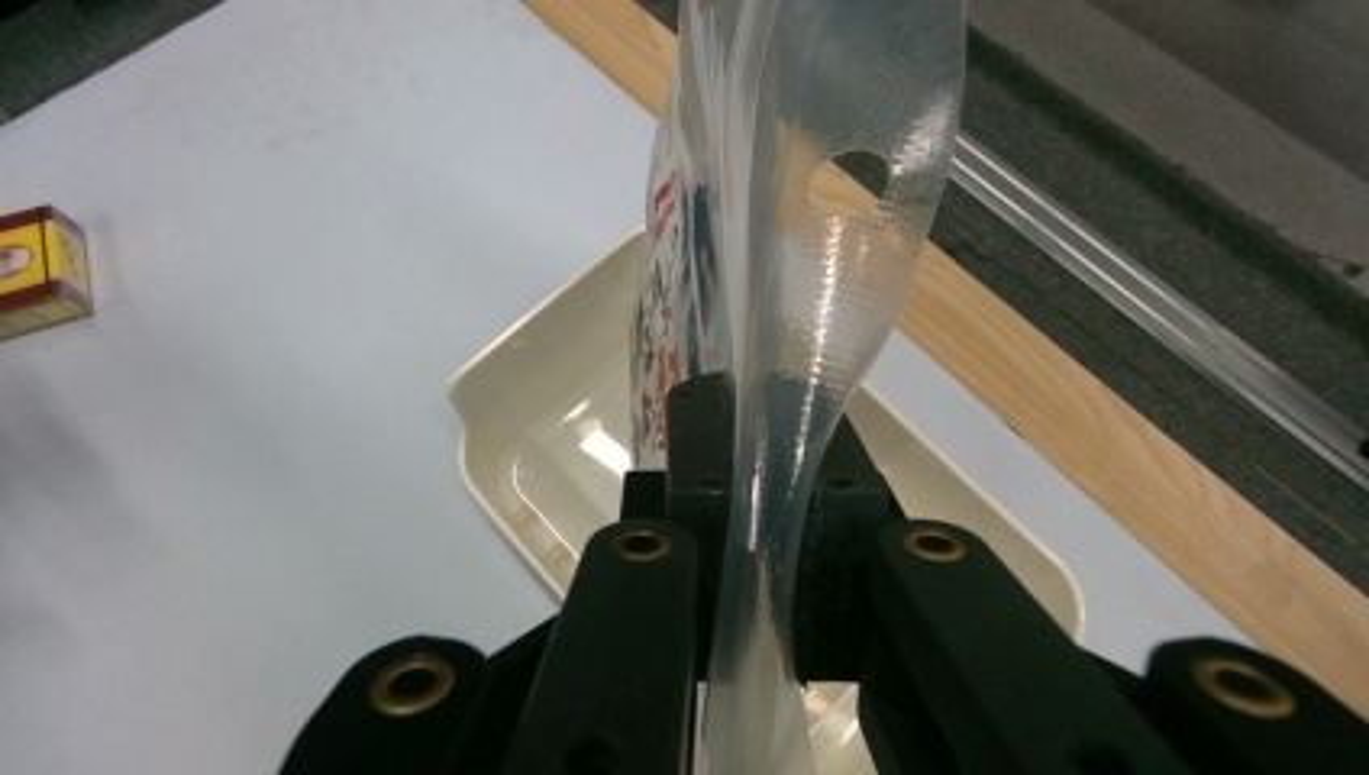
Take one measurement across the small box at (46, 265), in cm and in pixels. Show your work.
Actual size: about 6.3 cm
Endpoints: (46, 208), (46, 324)
Size in pixels = 324 - 208 = 116 px
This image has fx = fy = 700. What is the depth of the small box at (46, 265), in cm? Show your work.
Depth = focal length * actual size / size in pixels = 700 * 6.3 / 116 = 38.0 cm
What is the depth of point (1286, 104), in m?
1.200
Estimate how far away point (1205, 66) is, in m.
1.228
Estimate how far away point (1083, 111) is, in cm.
119.4
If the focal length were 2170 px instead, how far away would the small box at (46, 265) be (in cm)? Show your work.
Depth = focal length * actual size / size in pixels = 2170 * 6.3 / 116 = 117.9 cm
